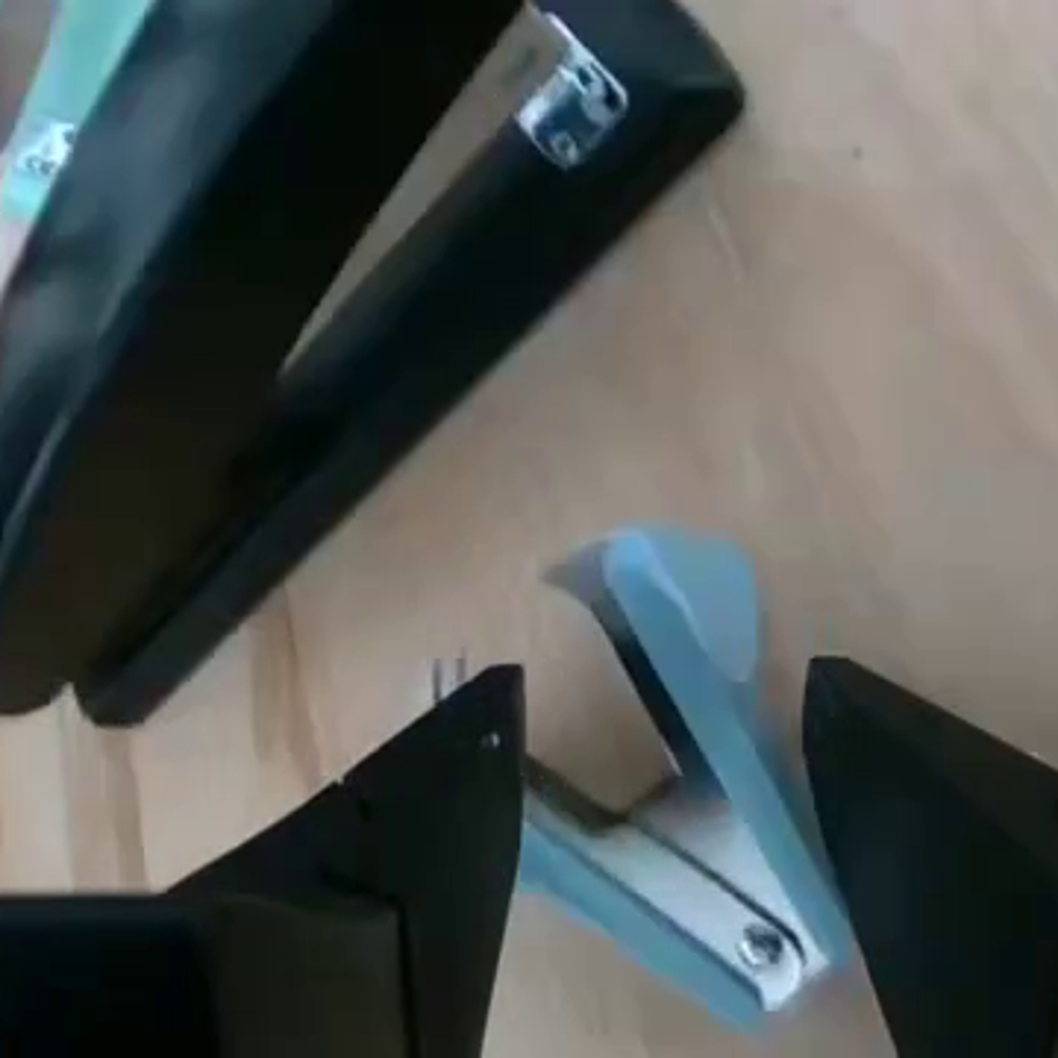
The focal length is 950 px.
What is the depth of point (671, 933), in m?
0.104
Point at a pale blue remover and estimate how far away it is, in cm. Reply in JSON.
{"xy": [686, 747], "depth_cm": 10.3}
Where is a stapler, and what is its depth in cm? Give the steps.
Pixel: (277, 339)
Opposite edges: (86, 124), (412, 446)
Size in the image = √((412 - 86)² + (446 - 124)²) = 458 px
Actual size ≈ 6.1 cm
Depth = focal length × actual size / size in the image = 950 × 6.1 / 458 = 12.7 cm
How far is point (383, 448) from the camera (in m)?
0.151
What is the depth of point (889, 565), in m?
0.114
